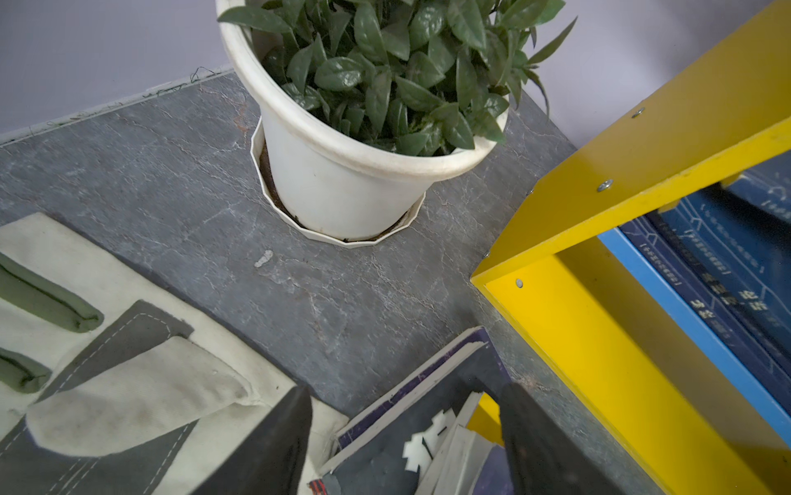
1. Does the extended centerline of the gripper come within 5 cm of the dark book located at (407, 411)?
no
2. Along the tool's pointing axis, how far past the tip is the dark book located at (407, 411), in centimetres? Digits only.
6.2
